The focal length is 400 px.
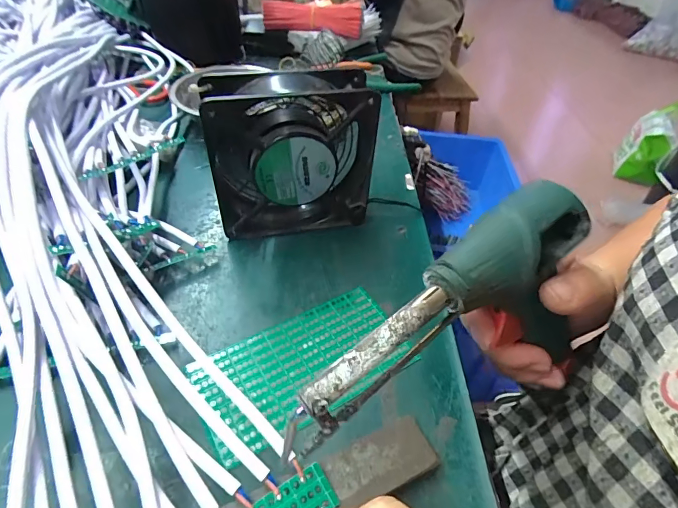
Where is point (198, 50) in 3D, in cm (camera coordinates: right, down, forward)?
(-27.1, -39.3, 77.8)

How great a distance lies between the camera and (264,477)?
0.607 feet

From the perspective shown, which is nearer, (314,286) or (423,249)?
(314,286)

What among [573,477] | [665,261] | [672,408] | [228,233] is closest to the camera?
[672,408]

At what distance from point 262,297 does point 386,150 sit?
0.235m

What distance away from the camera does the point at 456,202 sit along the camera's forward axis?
3.870 feet

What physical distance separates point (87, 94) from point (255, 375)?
0.355 meters

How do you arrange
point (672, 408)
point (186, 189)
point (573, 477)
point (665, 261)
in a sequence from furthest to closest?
point (186, 189), point (573, 477), point (665, 261), point (672, 408)

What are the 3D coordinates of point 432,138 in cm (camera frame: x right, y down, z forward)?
(26.9, -33.1, 115.6)

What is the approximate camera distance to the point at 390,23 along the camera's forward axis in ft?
3.489

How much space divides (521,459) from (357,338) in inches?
5.90

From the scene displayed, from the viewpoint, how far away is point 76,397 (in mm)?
199

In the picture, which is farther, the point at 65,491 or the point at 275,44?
the point at 275,44

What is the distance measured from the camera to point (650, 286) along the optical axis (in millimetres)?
193

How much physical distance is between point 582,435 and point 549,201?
0.496ft

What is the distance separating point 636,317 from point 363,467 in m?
0.152

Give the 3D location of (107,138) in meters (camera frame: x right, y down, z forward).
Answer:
(-0.210, -0.105, 0.366)

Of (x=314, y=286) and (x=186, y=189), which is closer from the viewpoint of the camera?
(x=314, y=286)

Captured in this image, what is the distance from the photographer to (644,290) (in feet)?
0.641

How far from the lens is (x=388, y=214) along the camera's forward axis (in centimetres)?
36.3

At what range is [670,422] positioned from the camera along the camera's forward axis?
165mm

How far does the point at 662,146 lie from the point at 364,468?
249.6 centimetres

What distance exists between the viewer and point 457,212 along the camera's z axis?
3.930 feet
